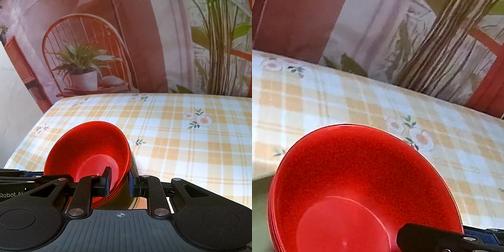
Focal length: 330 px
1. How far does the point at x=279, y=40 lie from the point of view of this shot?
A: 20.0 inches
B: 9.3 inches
A
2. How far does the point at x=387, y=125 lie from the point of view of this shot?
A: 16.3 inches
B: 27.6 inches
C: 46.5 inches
A
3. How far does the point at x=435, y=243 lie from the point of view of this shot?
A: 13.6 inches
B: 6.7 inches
B
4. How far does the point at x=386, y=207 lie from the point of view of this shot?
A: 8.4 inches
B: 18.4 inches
A
